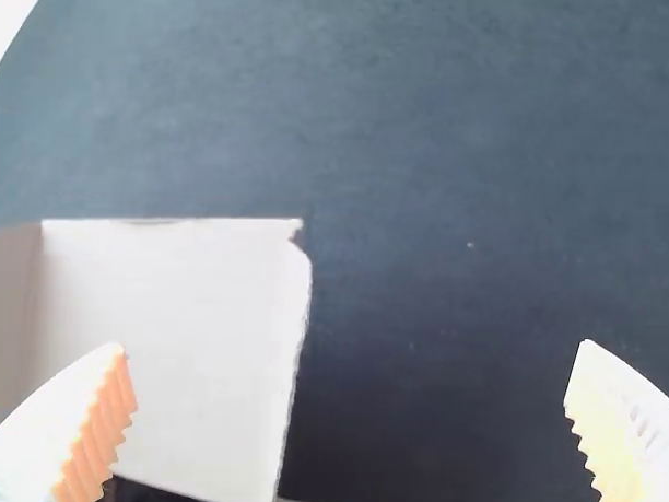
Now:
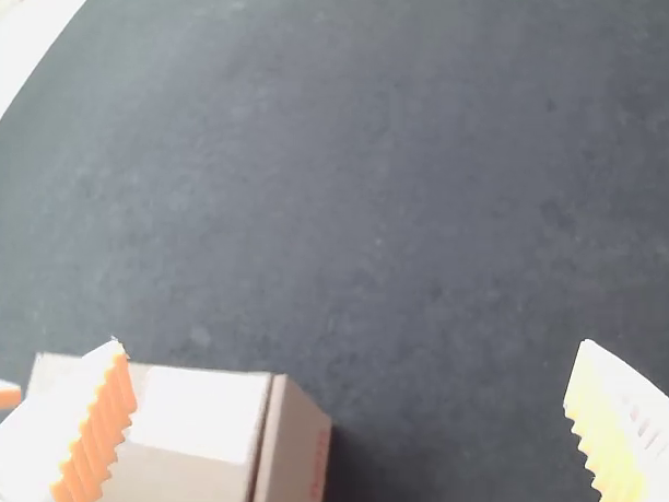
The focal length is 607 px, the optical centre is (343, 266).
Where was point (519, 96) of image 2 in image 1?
[635, 64]
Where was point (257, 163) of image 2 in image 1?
[320, 114]
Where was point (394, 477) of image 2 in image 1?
out of view
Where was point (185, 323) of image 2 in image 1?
hidden
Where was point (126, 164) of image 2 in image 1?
[158, 102]
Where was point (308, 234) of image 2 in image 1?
[386, 218]
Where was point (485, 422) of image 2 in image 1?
[578, 481]
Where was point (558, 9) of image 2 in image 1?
out of view
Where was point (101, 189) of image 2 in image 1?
[128, 133]
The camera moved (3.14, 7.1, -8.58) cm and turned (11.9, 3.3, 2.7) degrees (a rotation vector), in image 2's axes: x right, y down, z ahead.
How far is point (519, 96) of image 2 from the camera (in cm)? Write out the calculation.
Same point in image 1: (635, 64)
Lens distortion: too large to triangulate
Depth ≈ 48.3 cm
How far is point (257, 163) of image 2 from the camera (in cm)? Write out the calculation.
Same point in image 1: (320, 114)
Lens distortion: small
Without the rotation = (320, 114) rotated by (-11.9, -3.3, -2.7) degrees = (282, 245)
Disparity in y = 245 − 163 = 82 px
Pixels from centre = 245 − 266 = -21 px
Depth = (focal length × move down − pixels from centre × move ahead) ÷ disparity = (607 × 7.1 − (-21) × (-8.58)) ÷ 82 = (4309.7 − 180.18) ÷ 82 = 4129.52 ÷ 82 = 50.4 cm
